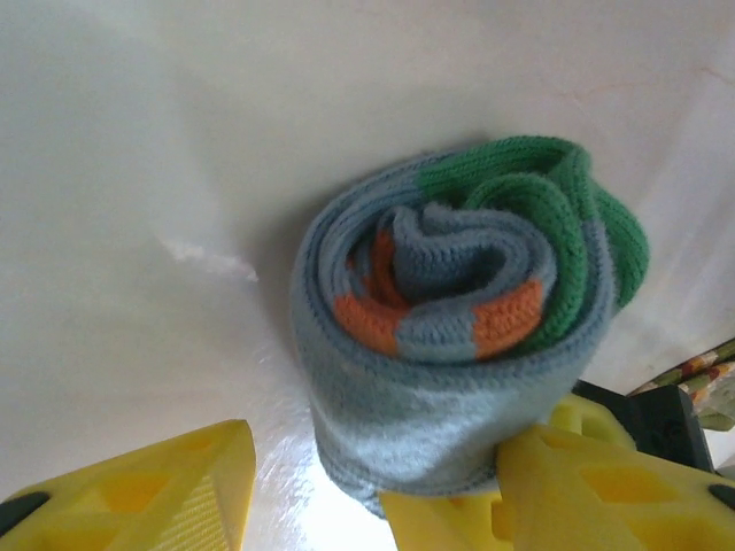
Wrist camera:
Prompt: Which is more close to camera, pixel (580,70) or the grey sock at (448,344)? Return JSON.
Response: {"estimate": "grey sock at (448,344)"}

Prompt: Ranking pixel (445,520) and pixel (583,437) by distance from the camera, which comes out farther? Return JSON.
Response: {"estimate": "pixel (445,520)"}

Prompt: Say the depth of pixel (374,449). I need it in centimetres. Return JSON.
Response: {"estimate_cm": 8.4}

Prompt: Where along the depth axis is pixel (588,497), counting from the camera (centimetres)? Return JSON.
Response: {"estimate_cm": 6.1}

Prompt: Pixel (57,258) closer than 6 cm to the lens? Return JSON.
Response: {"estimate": false}

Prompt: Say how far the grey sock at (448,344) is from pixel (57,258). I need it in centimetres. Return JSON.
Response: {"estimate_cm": 6.4}

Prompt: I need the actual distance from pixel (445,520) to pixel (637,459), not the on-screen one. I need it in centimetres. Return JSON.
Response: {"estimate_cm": 5.3}

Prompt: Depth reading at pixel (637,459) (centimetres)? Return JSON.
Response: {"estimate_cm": 7.1}

